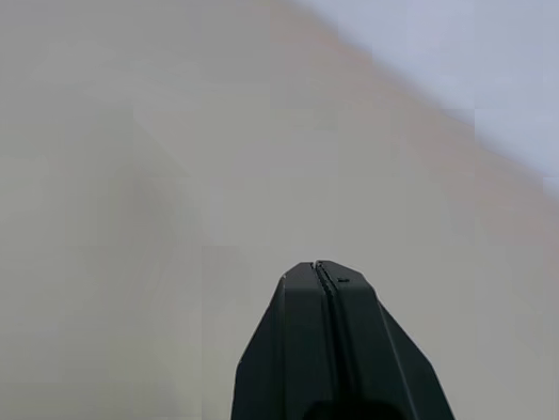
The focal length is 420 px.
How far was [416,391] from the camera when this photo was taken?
0.201 feet

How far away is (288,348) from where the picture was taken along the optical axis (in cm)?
6.3

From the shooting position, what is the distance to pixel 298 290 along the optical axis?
0.247 ft

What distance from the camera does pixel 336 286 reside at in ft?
0.251

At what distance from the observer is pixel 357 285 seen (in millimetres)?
77

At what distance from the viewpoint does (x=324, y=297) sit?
0.076 m

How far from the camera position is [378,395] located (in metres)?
0.059

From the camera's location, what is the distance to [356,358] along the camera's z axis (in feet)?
0.206

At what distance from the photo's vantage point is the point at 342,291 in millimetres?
75
